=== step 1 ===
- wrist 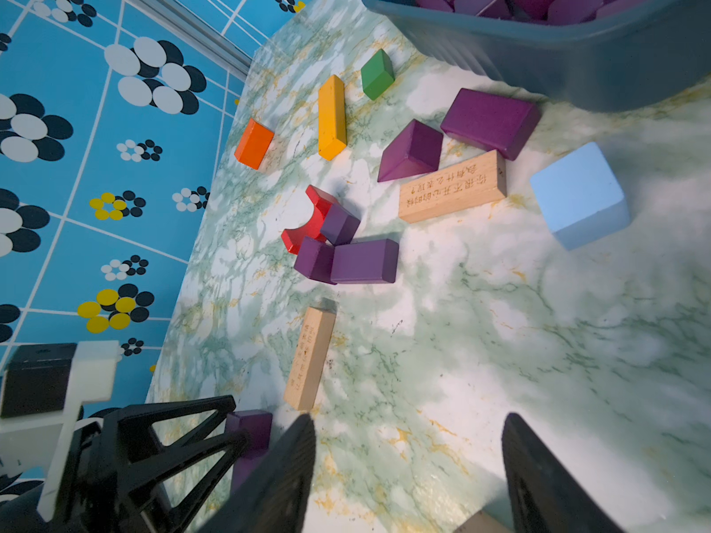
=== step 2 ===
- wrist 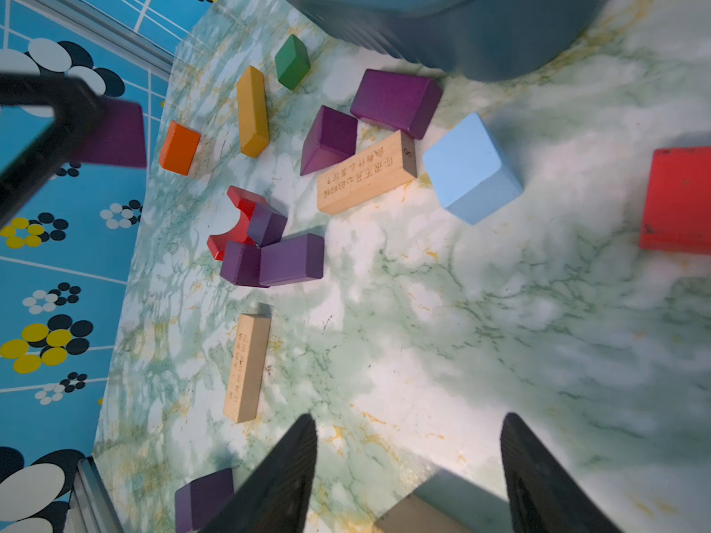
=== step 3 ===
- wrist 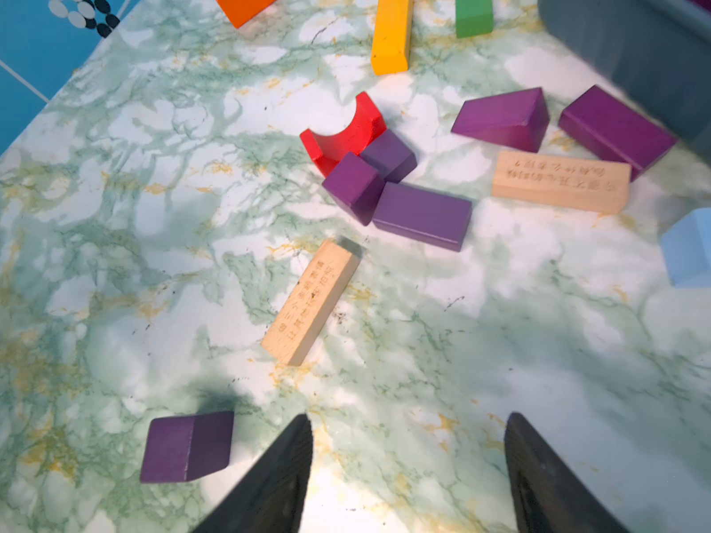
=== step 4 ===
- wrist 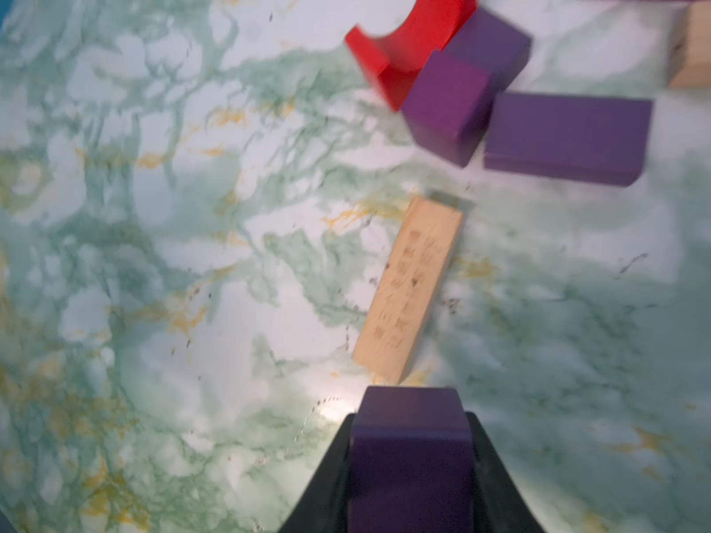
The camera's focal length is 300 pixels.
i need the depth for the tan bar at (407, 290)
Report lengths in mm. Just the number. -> 130
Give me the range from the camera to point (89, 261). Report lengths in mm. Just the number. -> 249
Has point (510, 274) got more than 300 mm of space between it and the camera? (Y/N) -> N.
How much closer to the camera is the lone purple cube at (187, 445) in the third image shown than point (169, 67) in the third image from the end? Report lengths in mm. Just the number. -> 470
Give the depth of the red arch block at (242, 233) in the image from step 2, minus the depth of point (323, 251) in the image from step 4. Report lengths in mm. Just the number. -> 117
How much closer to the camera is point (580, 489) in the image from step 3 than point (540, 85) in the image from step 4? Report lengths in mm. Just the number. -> 72
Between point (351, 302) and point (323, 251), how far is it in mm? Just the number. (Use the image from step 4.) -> 31
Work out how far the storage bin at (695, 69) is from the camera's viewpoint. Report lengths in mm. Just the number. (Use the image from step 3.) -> 122
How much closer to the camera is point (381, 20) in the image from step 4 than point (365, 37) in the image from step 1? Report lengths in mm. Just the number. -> 155
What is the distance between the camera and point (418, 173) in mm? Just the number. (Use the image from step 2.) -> 170
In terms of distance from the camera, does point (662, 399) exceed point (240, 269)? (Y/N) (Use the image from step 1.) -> N.
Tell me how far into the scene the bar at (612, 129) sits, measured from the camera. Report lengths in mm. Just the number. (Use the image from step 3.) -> 162
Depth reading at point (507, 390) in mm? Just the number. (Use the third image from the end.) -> 121
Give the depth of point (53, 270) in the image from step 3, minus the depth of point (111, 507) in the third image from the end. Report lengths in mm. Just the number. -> -114
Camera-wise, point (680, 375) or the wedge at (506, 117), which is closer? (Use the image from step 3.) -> point (680, 375)
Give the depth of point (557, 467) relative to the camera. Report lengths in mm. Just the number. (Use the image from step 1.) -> 65
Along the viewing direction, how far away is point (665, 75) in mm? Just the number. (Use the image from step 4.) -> 110
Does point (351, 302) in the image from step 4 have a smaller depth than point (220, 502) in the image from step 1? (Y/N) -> N.
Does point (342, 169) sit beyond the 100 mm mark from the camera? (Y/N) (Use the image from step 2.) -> Y.
